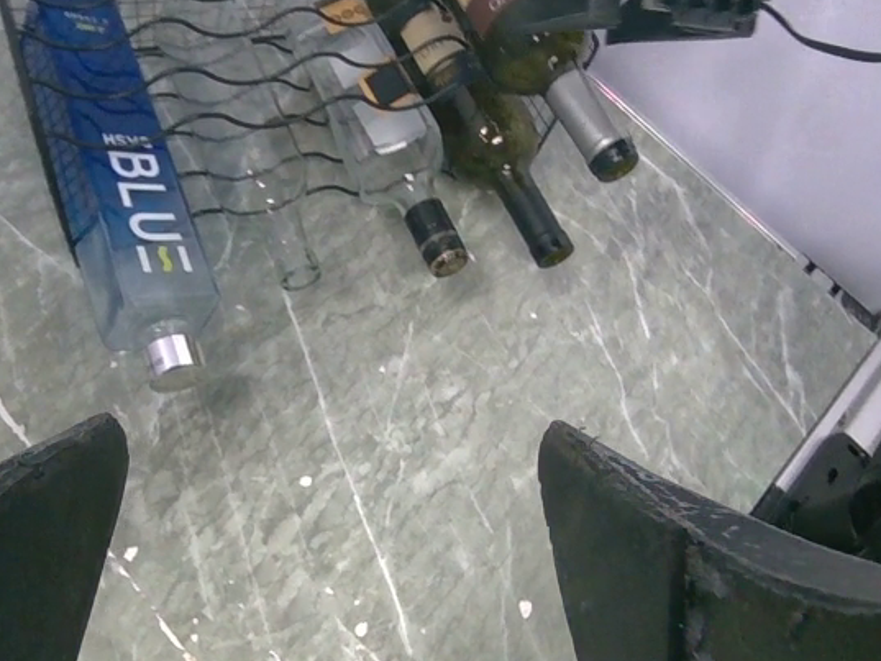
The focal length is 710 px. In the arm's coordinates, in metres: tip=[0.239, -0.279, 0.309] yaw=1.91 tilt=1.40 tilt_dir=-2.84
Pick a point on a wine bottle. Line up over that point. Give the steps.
Wine bottle: pixel (586, 118)
Where the gripper would land: (230, 622)
Gap right in the picture ≈ 0.177 m
Gap up in the picture ≈ 0.273 m
Picture right, in the arm's axes = (cos(yaw), sin(yaw)) = (cos(1.91), sin(1.91)) = (-0.333, 0.943)
Picture up, in the arm's axes = (-sin(yaw), cos(yaw)) = (-0.943, -0.333)
Move = gap right × picture right + gap up × picture up = 0.177 × (-0.333, 0.943) + 0.273 × (-0.943, -0.333) = (-0.316, 0.076) m
Goal = tip + move = (0.239, -0.279) + (-0.316, 0.076) = (-0.077, -0.203) m
Distance to move = √((-0.316)² + 0.076²) = 0.325 m
Already lined up (within 0.02 m)? 0.325 ≥ 0.02, so no
